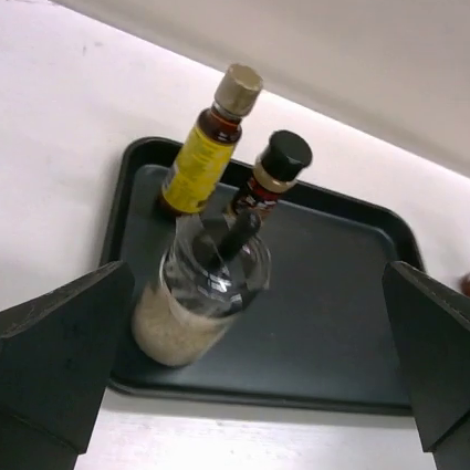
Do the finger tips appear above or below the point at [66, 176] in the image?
Below

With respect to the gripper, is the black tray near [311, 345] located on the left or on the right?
Right

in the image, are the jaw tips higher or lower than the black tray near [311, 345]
Higher

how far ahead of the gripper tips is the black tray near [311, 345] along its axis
3.1 in

